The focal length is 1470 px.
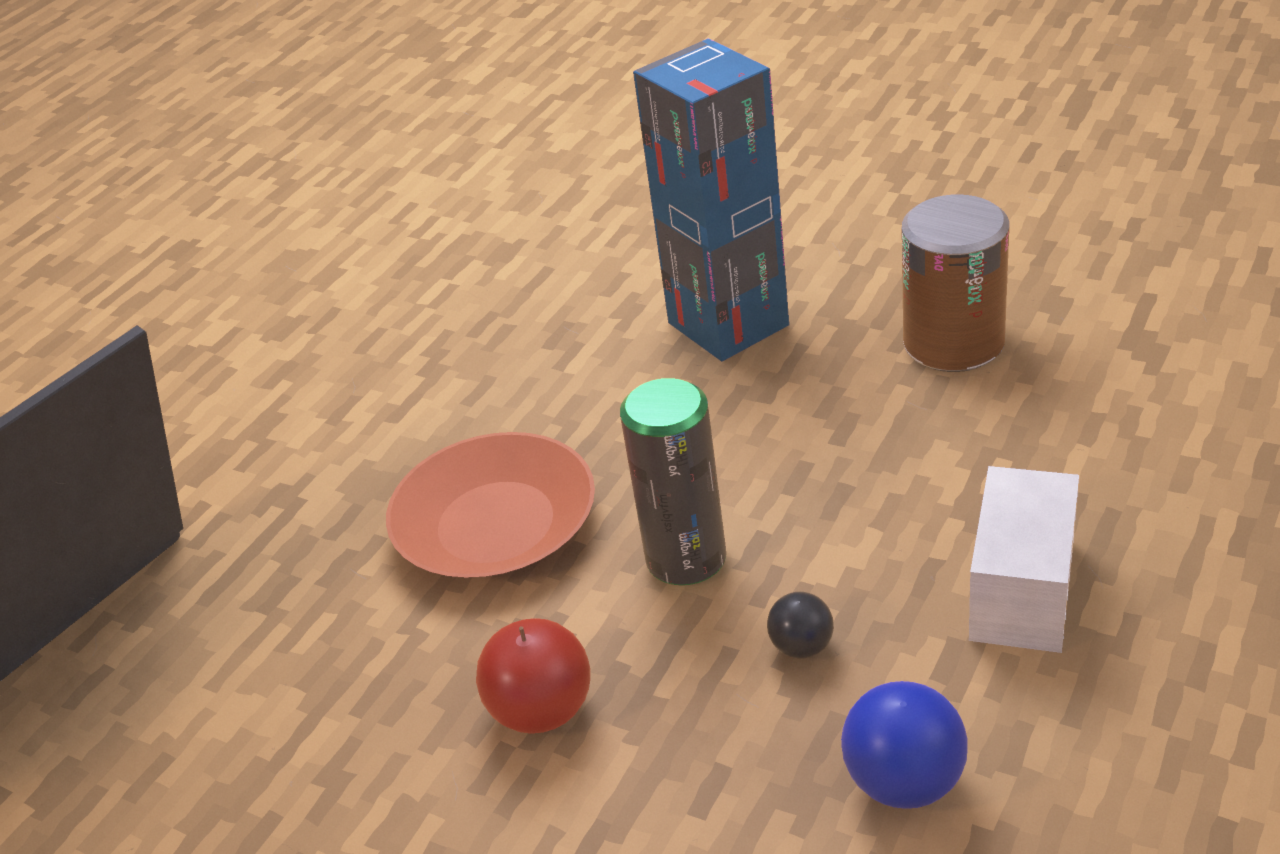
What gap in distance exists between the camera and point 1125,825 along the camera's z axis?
77.2 cm

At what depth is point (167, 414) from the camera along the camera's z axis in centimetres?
115.8

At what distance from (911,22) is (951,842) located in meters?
0.983

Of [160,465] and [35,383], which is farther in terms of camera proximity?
[35,383]

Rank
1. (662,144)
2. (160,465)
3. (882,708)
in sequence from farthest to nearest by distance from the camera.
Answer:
(662,144) > (160,465) > (882,708)

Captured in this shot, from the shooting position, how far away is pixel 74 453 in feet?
2.915

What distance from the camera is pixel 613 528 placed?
0.994 meters

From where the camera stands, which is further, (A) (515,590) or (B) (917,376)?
(B) (917,376)

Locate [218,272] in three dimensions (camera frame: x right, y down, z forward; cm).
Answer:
(-37.6, -13.8, 131.2)

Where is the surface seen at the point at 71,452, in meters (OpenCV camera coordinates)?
(-0.342, 0.015, 0.885)

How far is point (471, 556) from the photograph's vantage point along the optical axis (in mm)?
985

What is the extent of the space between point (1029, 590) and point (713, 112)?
38.4cm

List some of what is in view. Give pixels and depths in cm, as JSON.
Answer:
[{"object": "block", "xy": [1023, 559], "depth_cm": 84.6}, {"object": "plate", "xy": [490, 504], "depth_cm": 102.3}]

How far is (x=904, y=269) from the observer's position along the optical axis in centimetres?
105.0

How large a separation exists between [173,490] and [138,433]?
8.0 cm

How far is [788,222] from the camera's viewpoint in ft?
4.126

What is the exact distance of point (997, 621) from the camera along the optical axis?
863 millimetres

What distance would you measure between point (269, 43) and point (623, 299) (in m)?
0.715
